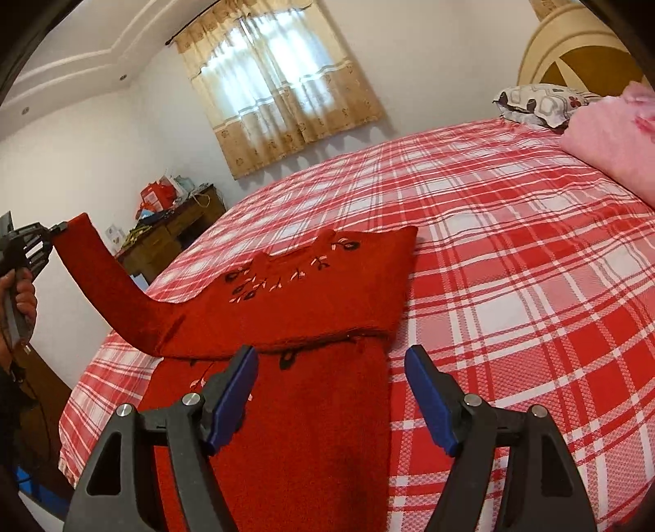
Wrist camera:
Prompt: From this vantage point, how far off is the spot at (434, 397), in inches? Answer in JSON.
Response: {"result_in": 3.0}

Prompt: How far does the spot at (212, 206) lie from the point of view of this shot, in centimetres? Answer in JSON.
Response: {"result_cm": 230.0}

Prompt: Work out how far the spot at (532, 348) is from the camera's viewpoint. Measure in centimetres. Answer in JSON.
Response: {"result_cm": 13.3}

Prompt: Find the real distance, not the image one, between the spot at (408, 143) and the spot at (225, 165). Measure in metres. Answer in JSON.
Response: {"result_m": 2.003}

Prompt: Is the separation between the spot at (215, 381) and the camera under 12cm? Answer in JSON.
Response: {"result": true}

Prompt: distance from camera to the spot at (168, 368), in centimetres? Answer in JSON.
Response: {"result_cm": 30.5}

